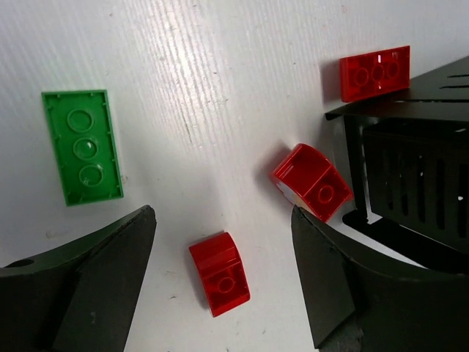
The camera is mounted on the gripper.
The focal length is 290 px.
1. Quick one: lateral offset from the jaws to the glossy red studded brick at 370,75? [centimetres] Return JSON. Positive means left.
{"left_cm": -11}
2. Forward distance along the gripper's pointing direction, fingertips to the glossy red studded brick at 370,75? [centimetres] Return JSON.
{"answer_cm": 11}
